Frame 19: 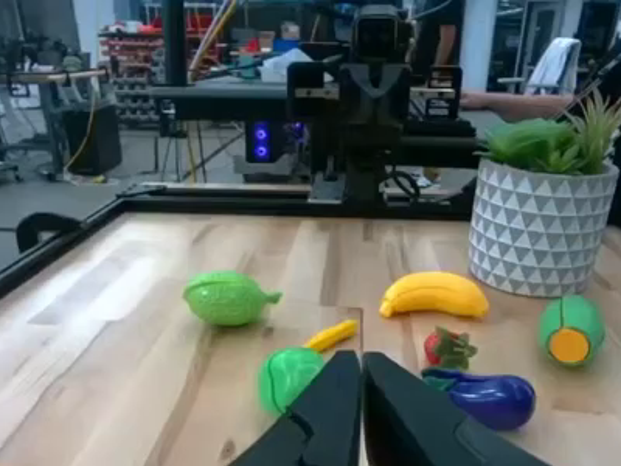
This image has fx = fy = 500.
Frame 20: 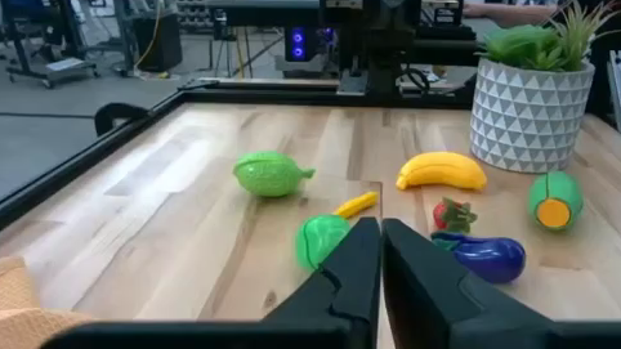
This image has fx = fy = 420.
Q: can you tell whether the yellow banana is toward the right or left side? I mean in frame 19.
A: Right
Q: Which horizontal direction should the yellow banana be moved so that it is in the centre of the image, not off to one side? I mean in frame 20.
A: Left
